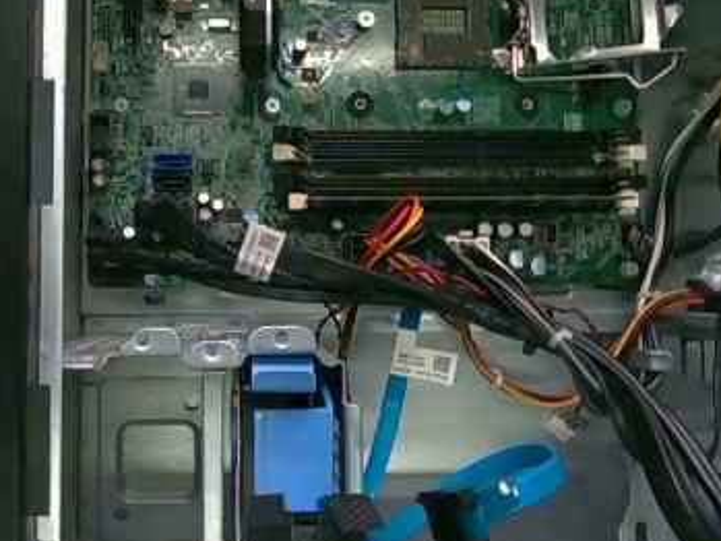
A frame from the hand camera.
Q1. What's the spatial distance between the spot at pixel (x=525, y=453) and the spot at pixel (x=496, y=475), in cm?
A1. I'd say 1.1 centimeters.

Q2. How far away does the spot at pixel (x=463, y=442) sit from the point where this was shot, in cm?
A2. The depth is 38.2 centimeters.

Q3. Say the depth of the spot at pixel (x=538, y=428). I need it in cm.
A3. Looks like 38.6 centimeters.

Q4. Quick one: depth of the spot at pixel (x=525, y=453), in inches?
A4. The spot at pixel (x=525, y=453) sits about 10.1 inches away.

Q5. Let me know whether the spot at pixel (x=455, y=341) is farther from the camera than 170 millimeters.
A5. Yes.

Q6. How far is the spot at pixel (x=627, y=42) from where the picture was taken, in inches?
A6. The spot at pixel (x=627, y=42) sits about 14.8 inches away.

